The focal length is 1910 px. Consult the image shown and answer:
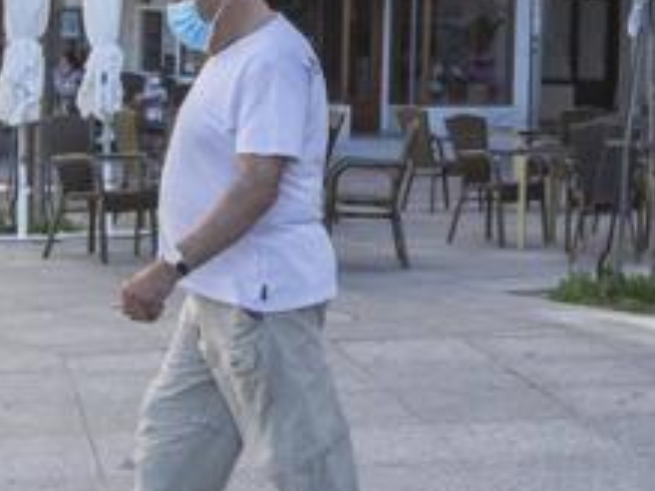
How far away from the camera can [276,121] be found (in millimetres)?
4290

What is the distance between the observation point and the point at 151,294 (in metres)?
4.37

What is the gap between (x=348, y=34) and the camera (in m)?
28.1

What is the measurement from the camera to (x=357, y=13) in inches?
1112

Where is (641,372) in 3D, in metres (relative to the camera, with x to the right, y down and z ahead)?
(1.35, 0.55, 8.18)

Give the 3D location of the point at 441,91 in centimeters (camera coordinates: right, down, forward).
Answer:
(172, -234, 2897)

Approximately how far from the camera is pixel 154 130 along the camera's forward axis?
2103cm

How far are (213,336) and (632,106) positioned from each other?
657 centimetres

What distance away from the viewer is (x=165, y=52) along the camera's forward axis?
85.6ft

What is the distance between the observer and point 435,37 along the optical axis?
94.8ft

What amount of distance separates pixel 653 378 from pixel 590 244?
556cm

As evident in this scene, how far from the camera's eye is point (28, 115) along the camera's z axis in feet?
44.2

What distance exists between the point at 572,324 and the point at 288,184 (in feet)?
17.3

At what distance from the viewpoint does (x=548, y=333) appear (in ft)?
30.1

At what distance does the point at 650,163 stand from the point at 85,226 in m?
5.15

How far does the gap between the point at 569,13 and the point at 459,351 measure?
78.7 ft

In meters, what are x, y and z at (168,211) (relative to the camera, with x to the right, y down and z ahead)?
(-0.37, -0.08, 4.49)

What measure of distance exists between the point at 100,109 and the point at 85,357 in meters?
5.06
